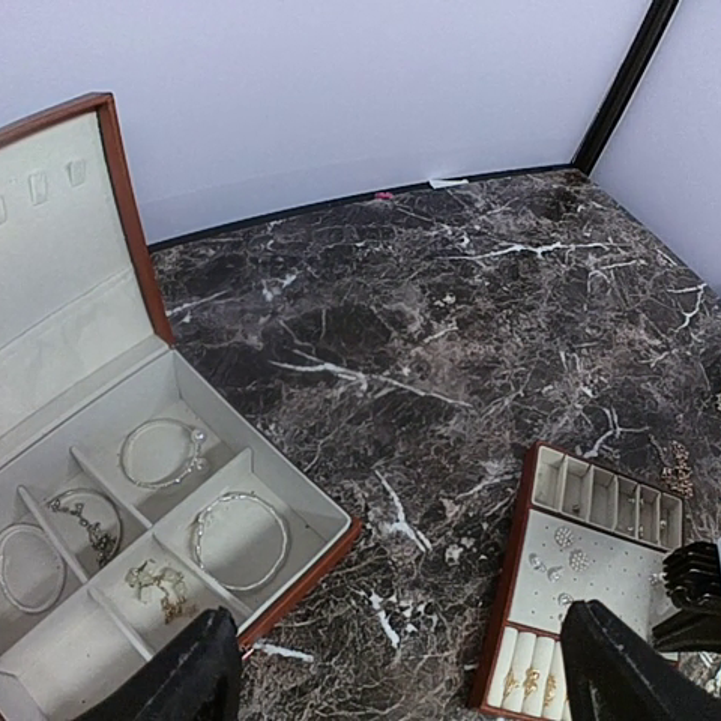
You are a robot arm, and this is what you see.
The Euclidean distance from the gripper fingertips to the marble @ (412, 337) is 0.381 m.
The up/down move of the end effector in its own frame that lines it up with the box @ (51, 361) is 0.021 m down.
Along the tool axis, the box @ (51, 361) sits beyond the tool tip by 0.182 m.
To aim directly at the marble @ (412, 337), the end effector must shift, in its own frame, down.
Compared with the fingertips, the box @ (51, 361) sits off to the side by 0.212 m to the left.
